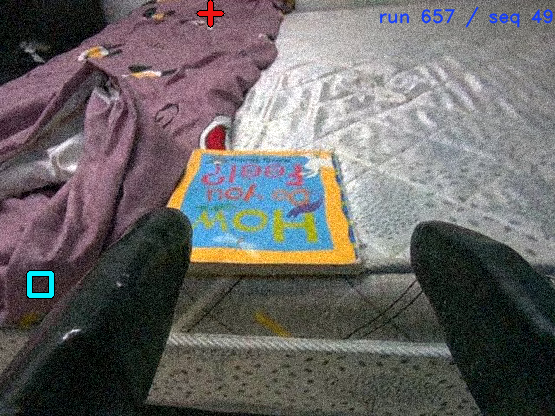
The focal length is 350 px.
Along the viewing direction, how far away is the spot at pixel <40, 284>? about 255 mm
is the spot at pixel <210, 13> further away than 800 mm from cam yes
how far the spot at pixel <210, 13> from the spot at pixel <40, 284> about 1160 mm
